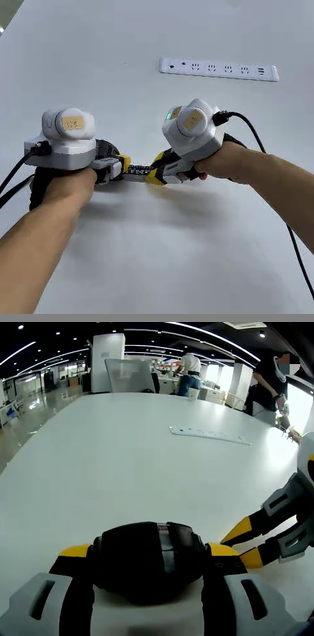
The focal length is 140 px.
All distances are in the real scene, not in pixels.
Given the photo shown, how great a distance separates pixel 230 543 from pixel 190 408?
59.9 centimetres

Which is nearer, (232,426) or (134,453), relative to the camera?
(134,453)

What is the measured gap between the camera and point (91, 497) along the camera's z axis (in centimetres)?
17.9

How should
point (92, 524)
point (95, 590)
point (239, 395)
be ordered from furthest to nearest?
point (239, 395), point (92, 524), point (95, 590)

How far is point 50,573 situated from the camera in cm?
4.8

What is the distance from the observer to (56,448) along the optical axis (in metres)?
0.25

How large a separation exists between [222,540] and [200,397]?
10.244 feet

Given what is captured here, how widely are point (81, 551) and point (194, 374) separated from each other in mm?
2679

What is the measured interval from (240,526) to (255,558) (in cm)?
4.6

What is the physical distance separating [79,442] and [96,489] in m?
0.16

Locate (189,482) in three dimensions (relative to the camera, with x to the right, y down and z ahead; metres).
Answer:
(0.053, 0.005, 0.224)

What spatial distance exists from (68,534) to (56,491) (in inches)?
3.12

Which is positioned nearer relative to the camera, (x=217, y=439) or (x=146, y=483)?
(x=146, y=483)

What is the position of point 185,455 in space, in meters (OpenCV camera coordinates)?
(0.059, -0.048, 0.279)

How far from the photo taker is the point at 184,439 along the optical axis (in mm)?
331

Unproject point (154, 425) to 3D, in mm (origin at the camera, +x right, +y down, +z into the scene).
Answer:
(-6, -151, 373)

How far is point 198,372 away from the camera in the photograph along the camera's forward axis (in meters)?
1.83

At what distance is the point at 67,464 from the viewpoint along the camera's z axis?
22.0 cm

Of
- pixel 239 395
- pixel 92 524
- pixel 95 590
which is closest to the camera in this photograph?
pixel 95 590

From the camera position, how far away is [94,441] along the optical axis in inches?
11.22

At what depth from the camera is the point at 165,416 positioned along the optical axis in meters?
0.45

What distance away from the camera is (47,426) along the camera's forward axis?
352mm

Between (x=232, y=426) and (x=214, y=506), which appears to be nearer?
(x=214, y=506)
